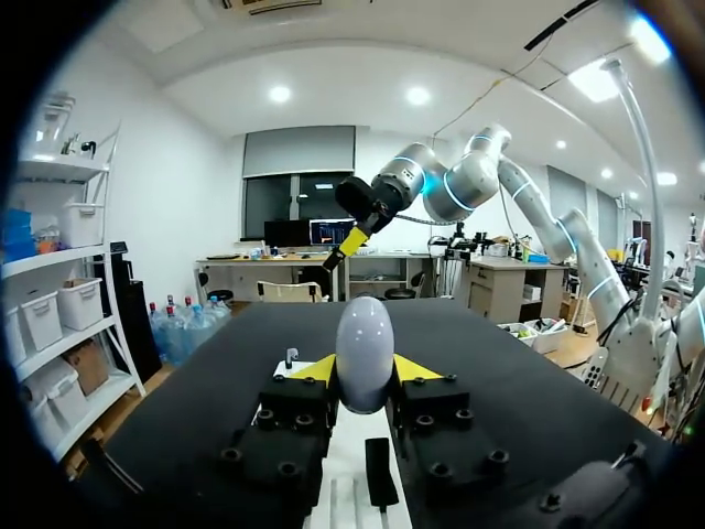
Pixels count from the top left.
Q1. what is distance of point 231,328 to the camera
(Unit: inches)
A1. 19 in

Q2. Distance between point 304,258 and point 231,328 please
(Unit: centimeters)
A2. 185 cm

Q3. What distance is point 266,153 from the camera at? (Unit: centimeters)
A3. 269 cm

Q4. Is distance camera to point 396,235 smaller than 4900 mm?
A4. yes

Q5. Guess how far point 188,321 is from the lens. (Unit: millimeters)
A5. 1301 mm

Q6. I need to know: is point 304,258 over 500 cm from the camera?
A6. no

